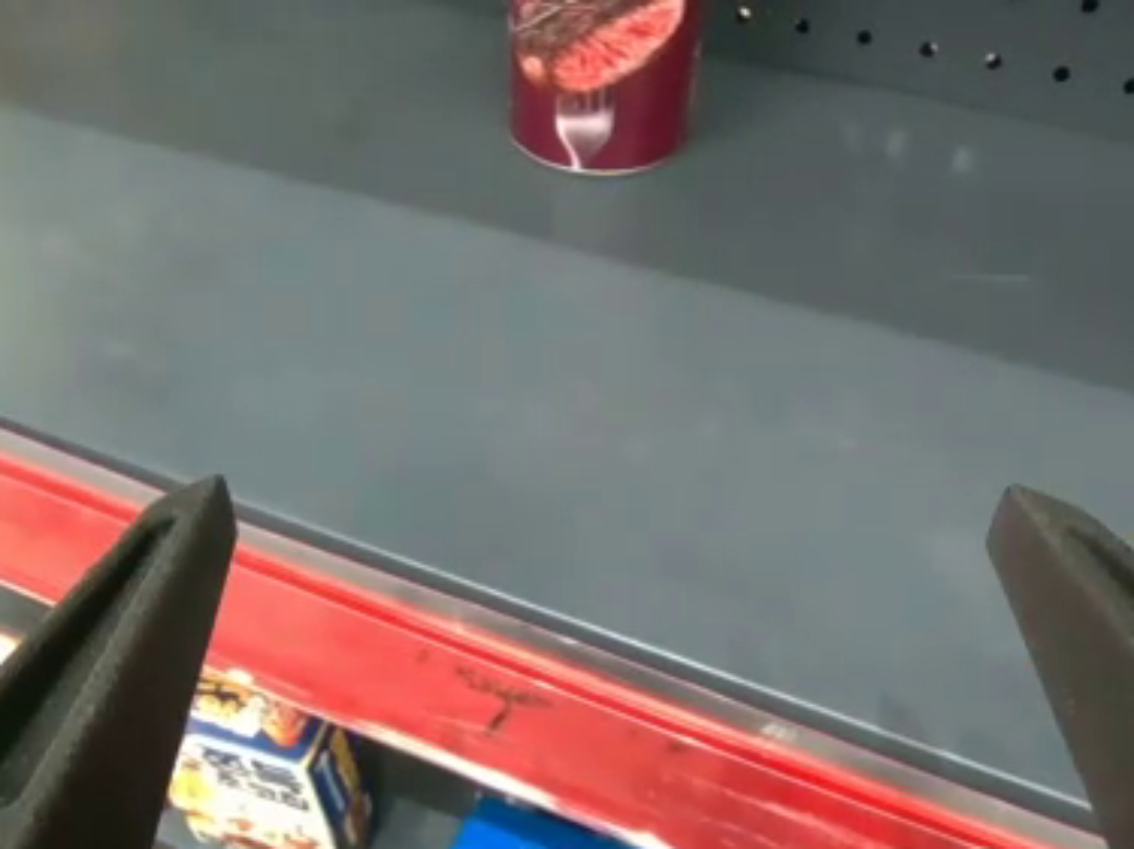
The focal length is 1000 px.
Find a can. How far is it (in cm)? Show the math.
Position in the image: (603, 49)
Edge pixels: (512, 87), (690, 87)
Size in the image = 690 - 512 = 178 px
Real size ≈ 6.4 cm
Distance from the camera = focal length * real size / size in the image = 1000 * 6.4 / 178 = 36.0 cm
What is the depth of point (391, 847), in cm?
58.9
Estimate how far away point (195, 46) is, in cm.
41.0
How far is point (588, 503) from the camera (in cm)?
27.0
